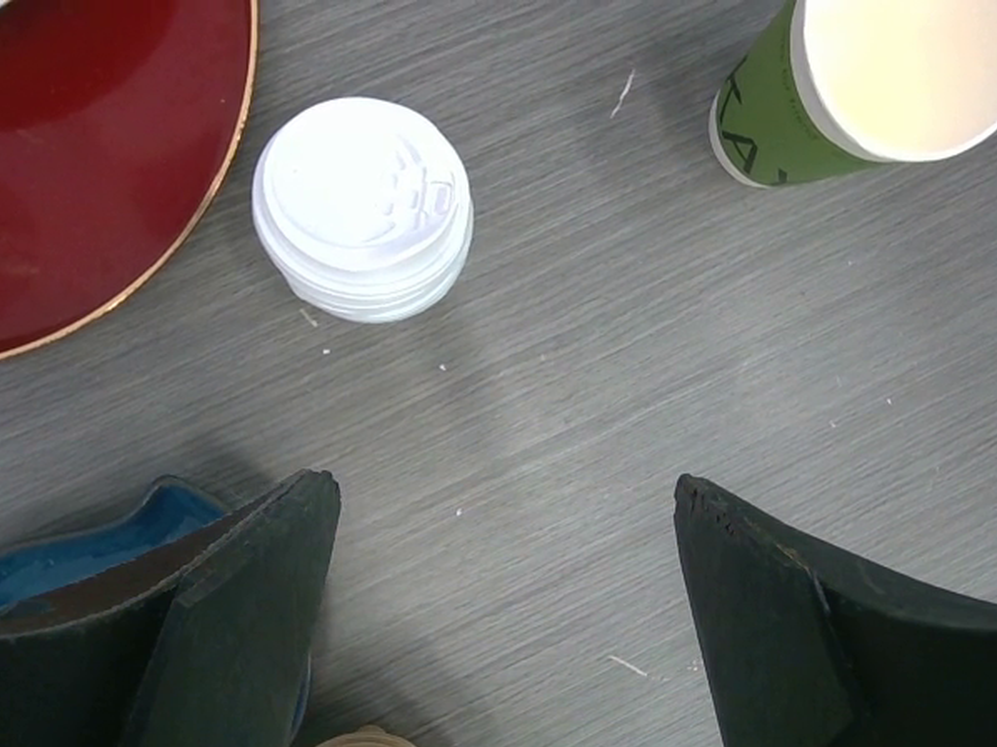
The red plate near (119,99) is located 27.0 cm from the end effector's fingertips.
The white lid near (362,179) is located 17.1 cm from the end effector's fingertips.
